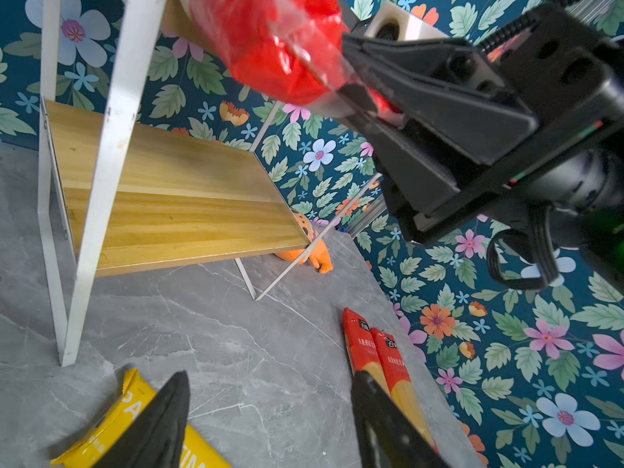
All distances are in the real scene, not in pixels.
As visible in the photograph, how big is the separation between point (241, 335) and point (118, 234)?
26.4 cm

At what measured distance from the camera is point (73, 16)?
29.9 centimetres

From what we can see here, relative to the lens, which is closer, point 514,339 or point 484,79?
point 484,79

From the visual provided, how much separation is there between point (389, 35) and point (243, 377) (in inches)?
15.77

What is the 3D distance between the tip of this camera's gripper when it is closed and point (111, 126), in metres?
0.125

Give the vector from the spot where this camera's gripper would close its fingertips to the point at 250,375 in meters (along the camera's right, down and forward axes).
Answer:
(-0.079, 0.147, 0.288)

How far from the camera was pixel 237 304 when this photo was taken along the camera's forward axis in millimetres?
440

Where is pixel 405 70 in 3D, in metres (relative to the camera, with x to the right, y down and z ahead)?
(0.035, -0.059, 0.108)

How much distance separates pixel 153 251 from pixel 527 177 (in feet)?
0.819

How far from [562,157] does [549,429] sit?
0.784 meters

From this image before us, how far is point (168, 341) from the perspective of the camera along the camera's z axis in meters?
0.326

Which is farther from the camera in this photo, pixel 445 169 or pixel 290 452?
pixel 290 452

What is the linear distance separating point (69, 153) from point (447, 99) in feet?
0.969

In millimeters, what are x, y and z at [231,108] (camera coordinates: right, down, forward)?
(-156, -223, 481)

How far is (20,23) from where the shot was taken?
0.277 meters

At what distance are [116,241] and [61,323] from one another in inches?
6.32

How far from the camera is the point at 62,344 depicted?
0.806ft

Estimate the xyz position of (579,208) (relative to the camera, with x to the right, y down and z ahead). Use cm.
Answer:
(13.1, -1.2, 15.2)

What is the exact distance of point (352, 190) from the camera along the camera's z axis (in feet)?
2.787

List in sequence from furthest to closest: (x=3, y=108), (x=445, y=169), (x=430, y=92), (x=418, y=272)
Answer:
(x=418, y=272), (x=3, y=108), (x=445, y=169), (x=430, y=92)

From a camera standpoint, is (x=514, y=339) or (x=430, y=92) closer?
(x=430, y=92)

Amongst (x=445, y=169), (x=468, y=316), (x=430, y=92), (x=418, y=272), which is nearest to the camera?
(x=430, y=92)

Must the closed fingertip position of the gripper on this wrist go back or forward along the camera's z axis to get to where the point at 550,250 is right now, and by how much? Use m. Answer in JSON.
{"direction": "forward", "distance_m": 0.056}

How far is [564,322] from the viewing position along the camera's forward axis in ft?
2.129

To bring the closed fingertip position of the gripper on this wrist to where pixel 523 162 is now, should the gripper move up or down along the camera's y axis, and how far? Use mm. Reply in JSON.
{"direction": "up", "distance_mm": 79}

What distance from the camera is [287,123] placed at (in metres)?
0.564

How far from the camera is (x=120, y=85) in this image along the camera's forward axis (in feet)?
0.324
